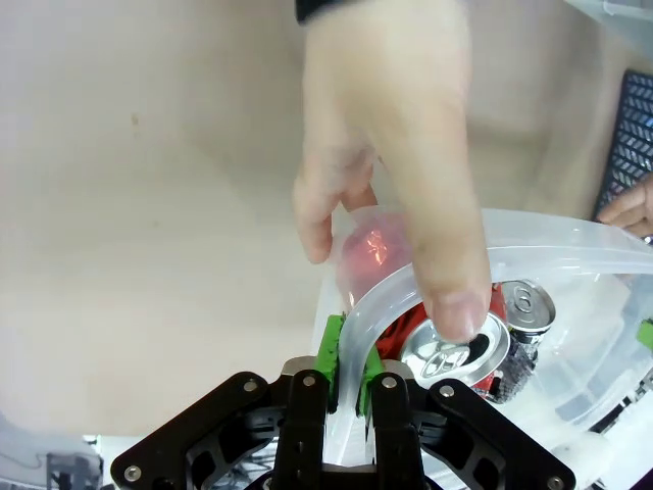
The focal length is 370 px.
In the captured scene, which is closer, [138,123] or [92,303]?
[138,123]

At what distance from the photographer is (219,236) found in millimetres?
318

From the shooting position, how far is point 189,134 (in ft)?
0.874

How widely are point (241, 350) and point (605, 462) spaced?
78.7 cm

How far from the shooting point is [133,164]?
10.44 inches

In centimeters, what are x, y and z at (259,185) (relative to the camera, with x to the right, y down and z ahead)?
(-5.6, -5.4, 30.3)

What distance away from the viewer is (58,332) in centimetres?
32.3

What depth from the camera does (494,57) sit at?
289 millimetres

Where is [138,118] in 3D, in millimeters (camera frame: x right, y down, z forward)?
(-146, -102, 248)

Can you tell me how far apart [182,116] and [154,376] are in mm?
294

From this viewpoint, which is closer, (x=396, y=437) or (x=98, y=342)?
(x=396, y=437)

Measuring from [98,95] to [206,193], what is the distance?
0.405 ft

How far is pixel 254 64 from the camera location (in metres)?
0.252

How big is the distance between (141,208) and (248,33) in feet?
0.549

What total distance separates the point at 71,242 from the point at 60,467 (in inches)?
96.30

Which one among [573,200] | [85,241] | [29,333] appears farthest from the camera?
[573,200]

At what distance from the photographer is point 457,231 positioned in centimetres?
11.5

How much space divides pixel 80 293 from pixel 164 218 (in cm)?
12.7

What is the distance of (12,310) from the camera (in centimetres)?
29.4

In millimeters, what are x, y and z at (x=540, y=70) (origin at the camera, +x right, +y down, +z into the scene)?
(219, -184, 304)

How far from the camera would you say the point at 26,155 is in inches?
9.07

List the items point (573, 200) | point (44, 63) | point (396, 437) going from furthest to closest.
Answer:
point (573, 200), point (44, 63), point (396, 437)

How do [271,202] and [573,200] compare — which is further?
[573,200]
